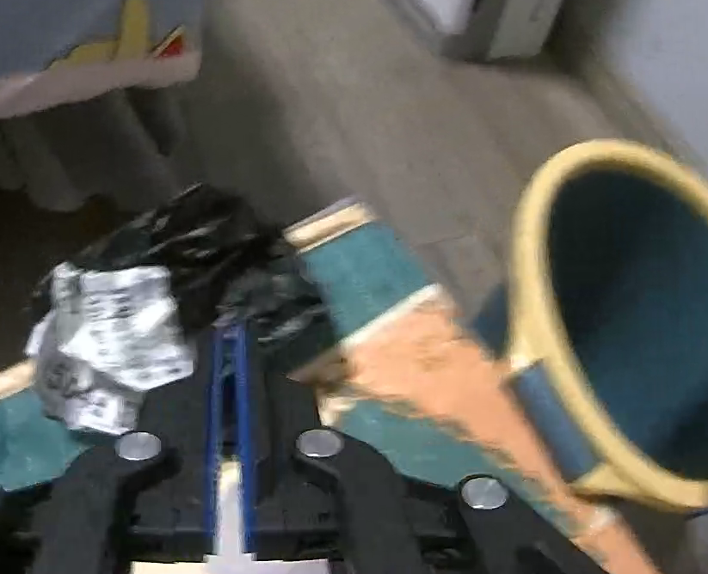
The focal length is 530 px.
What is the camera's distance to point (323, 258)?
0.287 m

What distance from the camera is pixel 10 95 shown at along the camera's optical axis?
0.234m

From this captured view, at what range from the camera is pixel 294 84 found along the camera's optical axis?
703 mm

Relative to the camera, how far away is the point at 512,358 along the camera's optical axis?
0.860ft

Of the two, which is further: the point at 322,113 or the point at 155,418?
the point at 322,113

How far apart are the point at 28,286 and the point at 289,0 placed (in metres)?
0.654

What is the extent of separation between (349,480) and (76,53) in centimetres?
25.7

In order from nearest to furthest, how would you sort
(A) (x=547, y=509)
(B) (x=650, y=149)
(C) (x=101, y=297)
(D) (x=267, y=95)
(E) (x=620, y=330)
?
(C) (x=101, y=297)
(A) (x=547, y=509)
(E) (x=620, y=330)
(D) (x=267, y=95)
(B) (x=650, y=149)

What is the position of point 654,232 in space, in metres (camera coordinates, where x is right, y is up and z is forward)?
(0.258, 0.035, 0.398)

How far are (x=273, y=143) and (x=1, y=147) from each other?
0.368 metres

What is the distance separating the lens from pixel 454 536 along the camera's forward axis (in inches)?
2.84

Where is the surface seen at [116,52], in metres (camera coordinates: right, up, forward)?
(-0.122, 0.123, 0.238)

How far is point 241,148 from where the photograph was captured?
625 millimetres

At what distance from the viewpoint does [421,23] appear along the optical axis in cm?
81.9

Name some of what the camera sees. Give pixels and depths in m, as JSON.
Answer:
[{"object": "black bag", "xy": [214, 245], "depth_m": 0.231}]

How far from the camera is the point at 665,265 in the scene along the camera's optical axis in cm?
41.0

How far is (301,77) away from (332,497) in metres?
0.719

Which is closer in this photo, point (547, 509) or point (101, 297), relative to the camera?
point (101, 297)
